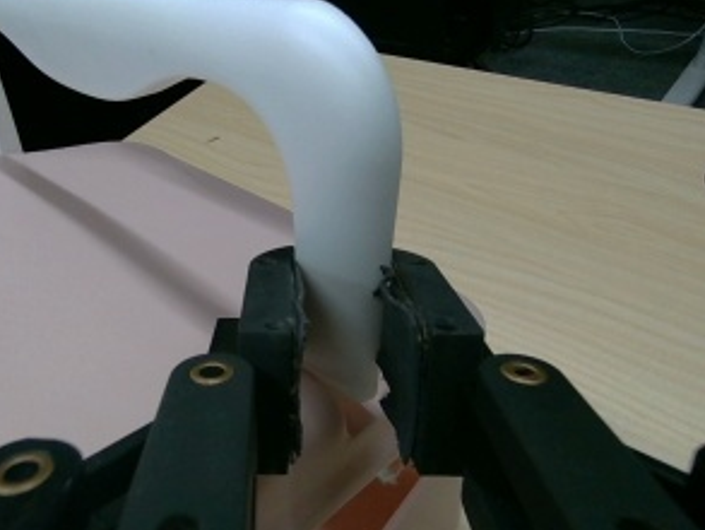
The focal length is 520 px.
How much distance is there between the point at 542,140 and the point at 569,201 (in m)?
0.079

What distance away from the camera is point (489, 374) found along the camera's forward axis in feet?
0.229

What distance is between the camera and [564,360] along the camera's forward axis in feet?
1.067

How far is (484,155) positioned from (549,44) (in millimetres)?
1567

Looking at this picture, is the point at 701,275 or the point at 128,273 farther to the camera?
the point at 701,275

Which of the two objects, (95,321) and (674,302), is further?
(674,302)

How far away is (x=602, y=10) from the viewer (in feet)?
6.145

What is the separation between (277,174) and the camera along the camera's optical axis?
485 mm

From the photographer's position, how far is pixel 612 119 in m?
0.476

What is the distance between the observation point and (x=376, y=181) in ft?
0.262

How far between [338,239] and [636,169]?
1.364 ft

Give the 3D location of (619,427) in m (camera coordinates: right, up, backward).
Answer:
(0.140, -0.086, -0.296)

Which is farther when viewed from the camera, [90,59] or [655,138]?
[655,138]

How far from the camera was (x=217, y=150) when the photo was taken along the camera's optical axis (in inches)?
20.75

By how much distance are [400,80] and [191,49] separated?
52.1cm

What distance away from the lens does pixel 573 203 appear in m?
0.412

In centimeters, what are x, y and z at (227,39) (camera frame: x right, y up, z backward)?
(-1.9, 3.4, -7.7)
